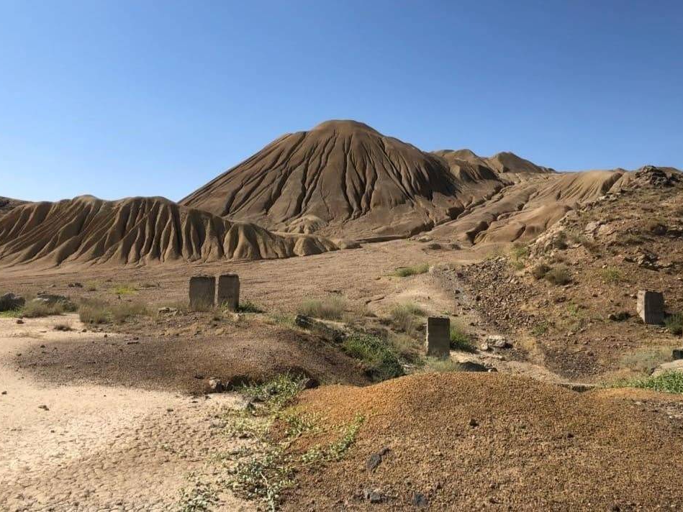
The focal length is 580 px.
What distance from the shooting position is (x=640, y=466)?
4.18 meters

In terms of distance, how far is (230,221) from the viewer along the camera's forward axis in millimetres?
45061

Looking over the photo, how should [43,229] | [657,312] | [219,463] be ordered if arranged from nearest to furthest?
[219,463]
[657,312]
[43,229]

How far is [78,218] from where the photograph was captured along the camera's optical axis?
140ft

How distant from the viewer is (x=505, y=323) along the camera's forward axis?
660 inches

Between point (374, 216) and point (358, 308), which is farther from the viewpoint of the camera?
point (374, 216)

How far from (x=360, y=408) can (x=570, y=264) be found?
14.5 m

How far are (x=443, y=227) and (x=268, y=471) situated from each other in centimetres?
5086

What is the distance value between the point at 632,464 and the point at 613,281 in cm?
1340

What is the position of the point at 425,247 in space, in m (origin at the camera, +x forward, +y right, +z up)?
(41.46, 6.07, 0.65)

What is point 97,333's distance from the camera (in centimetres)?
1174

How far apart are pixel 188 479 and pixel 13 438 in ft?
6.84

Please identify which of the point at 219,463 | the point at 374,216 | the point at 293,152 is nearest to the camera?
the point at 219,463

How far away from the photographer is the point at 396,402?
5.47 m

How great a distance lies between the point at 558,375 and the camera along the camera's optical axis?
40.5ft

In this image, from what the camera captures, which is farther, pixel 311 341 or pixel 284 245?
pixel 284 245

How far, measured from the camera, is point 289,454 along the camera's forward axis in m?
5.07

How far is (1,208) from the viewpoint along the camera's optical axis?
74.9 m

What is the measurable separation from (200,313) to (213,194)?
59714 mm

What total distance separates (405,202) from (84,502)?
205ft

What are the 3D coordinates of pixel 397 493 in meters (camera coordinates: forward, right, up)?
(4.14, 0.40, -1.71)

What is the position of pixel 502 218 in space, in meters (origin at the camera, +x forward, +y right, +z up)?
(56.58, 15.87, 3.72)

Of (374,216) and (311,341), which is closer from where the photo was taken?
(311,341)
